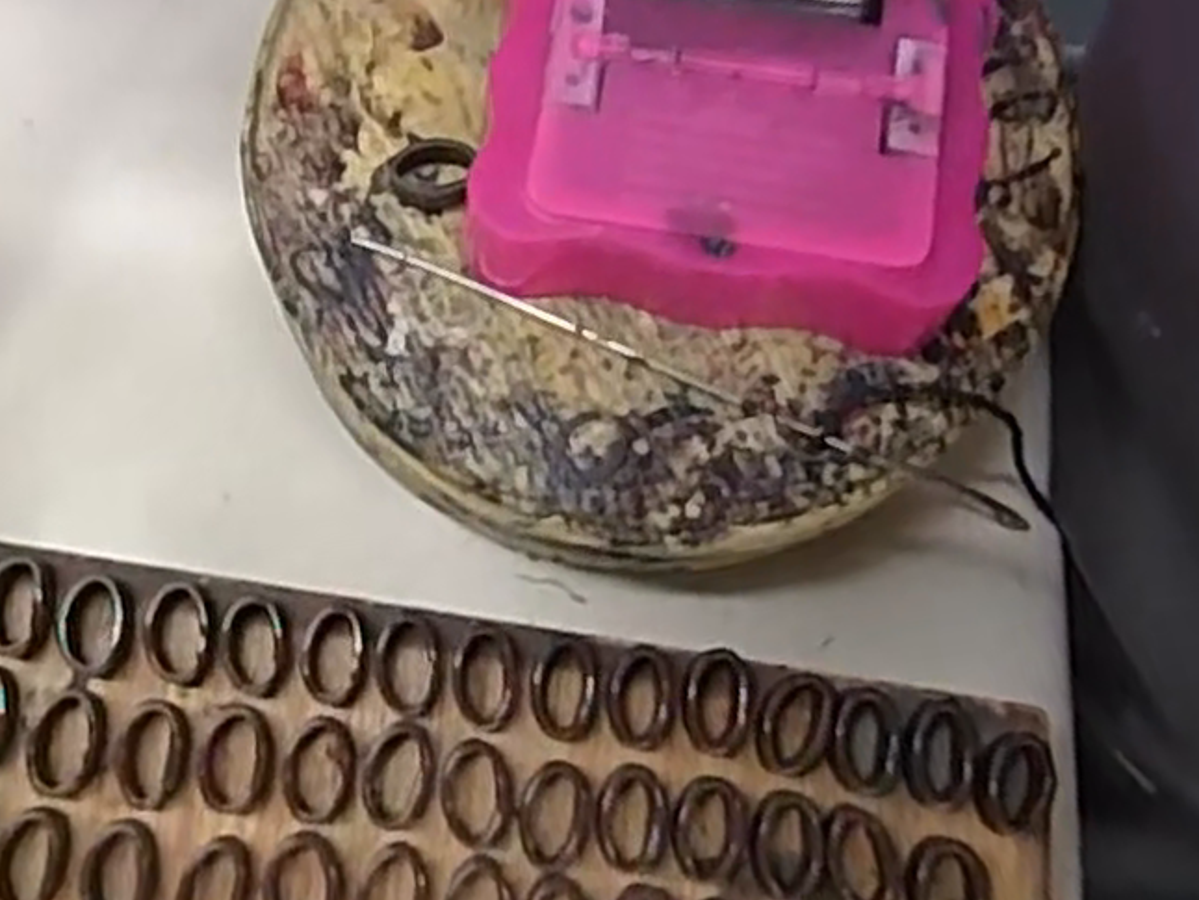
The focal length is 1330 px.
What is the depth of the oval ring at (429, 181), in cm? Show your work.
Opposite edges: (383, 166), (471, 166)
Real size ≈ 2.1 cm
Size in the image = 471 − 383 = 88 px
Distance = focal length × real size ÷ size in the image = 1330 × 2.1 ÷ 88 = 31.7 cm
